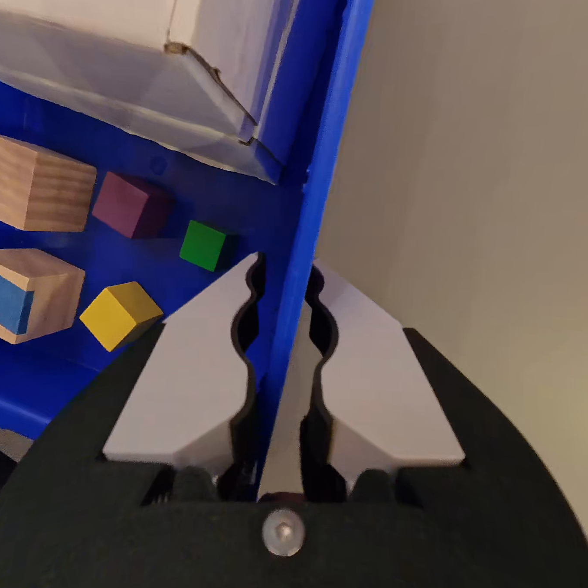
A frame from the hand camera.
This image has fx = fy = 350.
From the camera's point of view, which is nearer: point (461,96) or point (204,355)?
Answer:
That's point (204,355).
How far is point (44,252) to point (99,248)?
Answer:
About 1.4 inches.
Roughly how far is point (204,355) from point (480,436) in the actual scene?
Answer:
About 2.4 inches apart.
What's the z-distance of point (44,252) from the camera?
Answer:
Roughly 7.9 inches from the viewpoint.
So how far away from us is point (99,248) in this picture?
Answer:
I'd estimate 7.6 inches.
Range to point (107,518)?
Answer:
About 2.1 inches from the camera.
